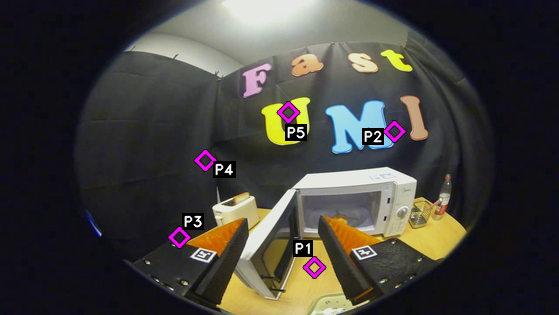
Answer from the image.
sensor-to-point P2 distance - 57.7 centimetres
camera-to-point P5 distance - 82.1 centimetres
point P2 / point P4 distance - 118.8 centimetres
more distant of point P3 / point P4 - point P4
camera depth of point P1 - 28.3 centimetres
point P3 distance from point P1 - 81.2 centimetres
